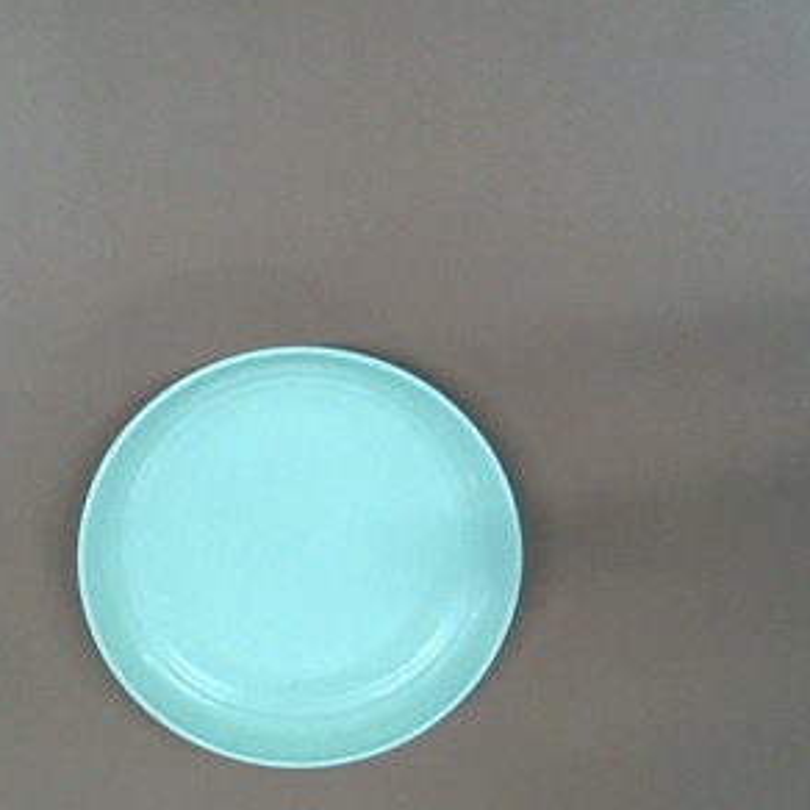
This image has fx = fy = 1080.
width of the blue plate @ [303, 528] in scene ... 20 centimeters
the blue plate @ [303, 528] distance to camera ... 50 centimeters
